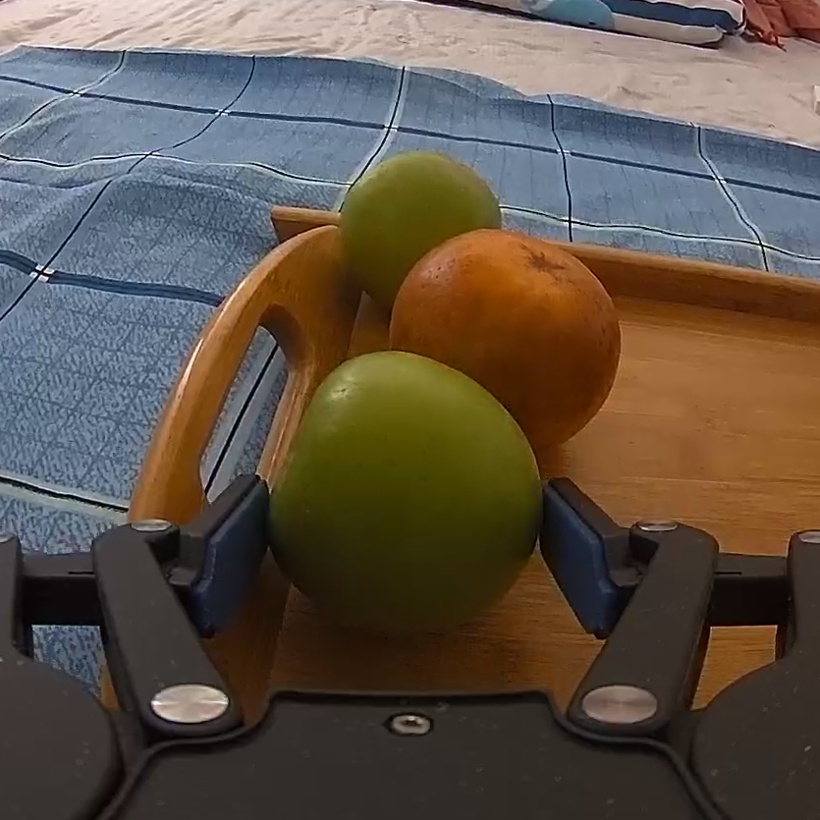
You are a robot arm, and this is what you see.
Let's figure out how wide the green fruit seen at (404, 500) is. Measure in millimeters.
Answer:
approximately 48 mm
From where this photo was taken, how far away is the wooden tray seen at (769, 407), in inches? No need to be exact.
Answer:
approximately 10 in
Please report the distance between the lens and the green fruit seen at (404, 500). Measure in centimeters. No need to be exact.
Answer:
approximately 12 cm
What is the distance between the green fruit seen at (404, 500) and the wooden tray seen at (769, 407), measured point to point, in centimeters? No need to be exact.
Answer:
approximately 18 cm
